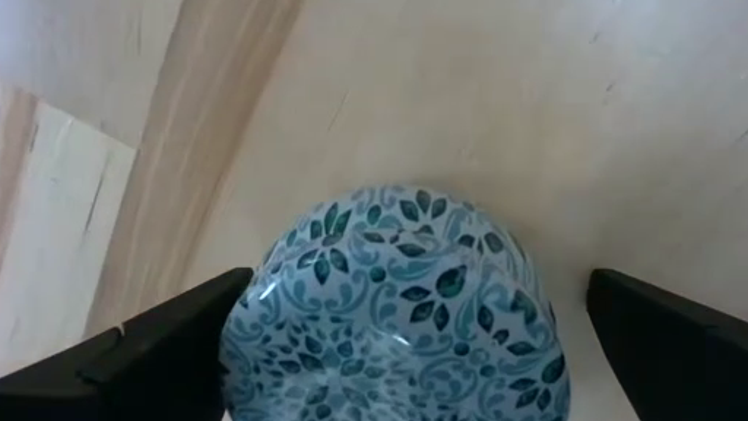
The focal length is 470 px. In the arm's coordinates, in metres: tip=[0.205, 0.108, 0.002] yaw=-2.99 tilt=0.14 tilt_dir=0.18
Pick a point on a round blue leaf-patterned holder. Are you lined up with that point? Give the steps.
Round blue leaf-patterned holder: at (393, 354)
Going straight down, the gripper lands at: (426, 287)
Offset right in the image ≈ -0.003 m
Offset up in the image ≈ 0.007 m, ignoring height (the point only appears below the landing spot because of the viewpoint)
Image right, in the arm's axes = (cos(yaw), sin(yaw)) = (cos(-2.99), sin(-2.99)) = (-0.989, -0.151)
Image up, in the arm's axes = (-sin(yaw), cos(yaw)) = (0.151, -0.989)
Move = offset right × image right + offset up × image up = -0.003 × (-0.989, -0.151) + 0.007 × (0.151, -0.989) = (0.004, -0.006) m
Target = tip + move = (0.205, 0.108) + (0.004, -0.006) = (0.209, 0.102) m
Length of the move = √(0.004² + (-0.006)²) = 0.007 m
Lined up (within 0.02 m)? 0.007 < 0.02, so yes
